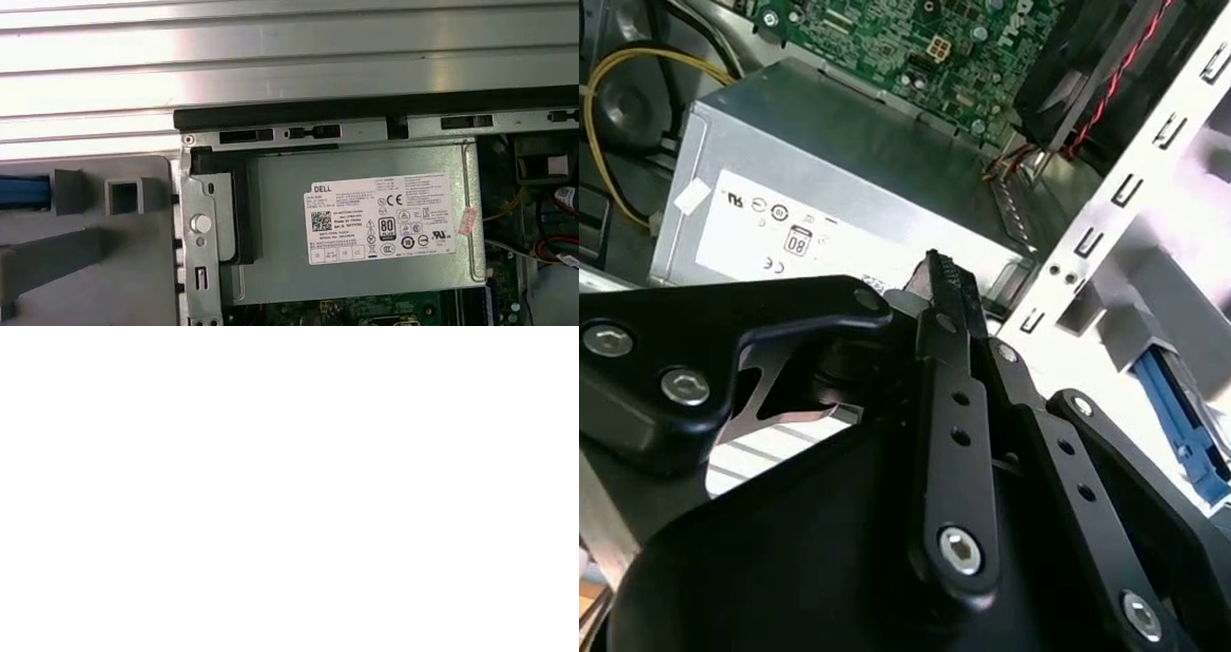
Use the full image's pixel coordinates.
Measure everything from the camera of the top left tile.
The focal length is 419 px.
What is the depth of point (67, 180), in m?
0.346
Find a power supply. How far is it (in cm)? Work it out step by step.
Pixel: (365, 222)
Opposite edges: (257, 217), (478, 200)
Apparent size = sqrt((478 - 257)^2 + (217 - 200)^2) = 222 px
Real size: about 11.7 cm
Distance = focal length * real size / apparent size = 419 * 11.7 / 222 = 22.1 cm
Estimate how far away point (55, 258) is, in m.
0.290
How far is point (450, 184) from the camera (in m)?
0.219
